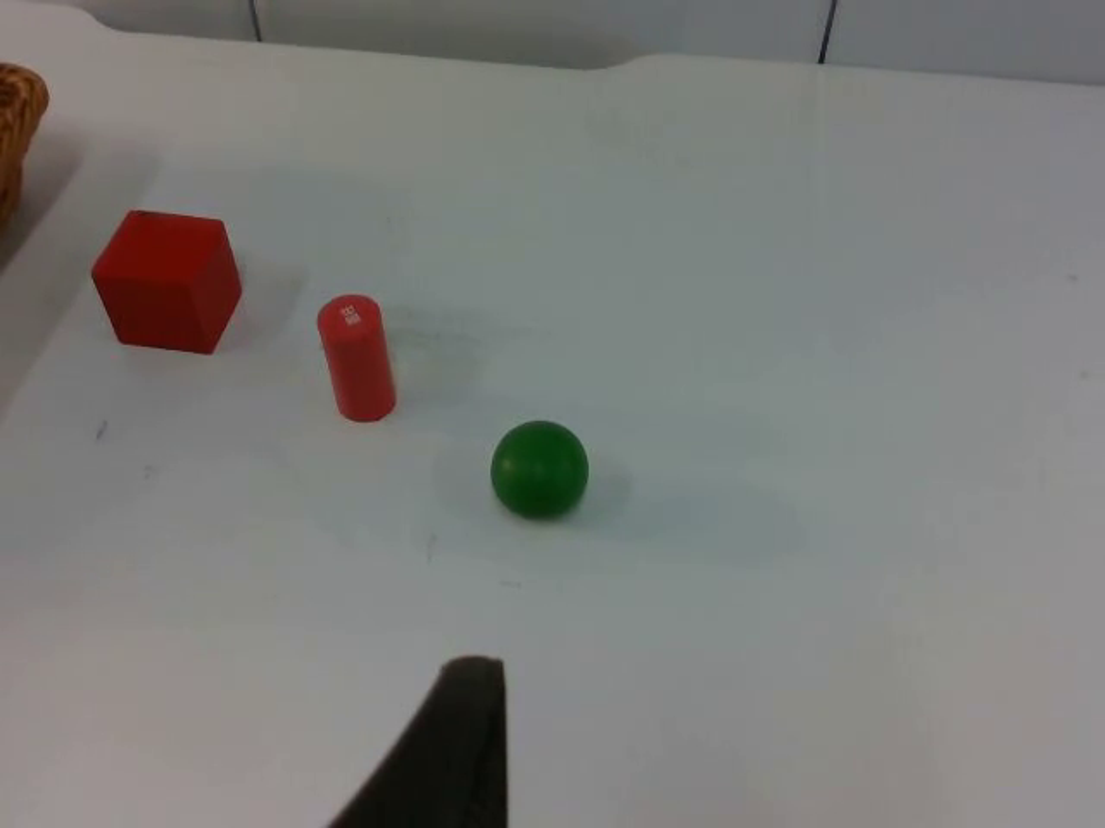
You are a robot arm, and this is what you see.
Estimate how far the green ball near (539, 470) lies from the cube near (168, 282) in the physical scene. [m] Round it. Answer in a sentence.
The 3D distance between the cube near (168, 282) and the green ball near (539, 470) comes to 0.21m.
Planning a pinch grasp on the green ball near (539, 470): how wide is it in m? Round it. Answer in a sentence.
Side to side, the width of the green ball near (539, 470) is about 0.04m.
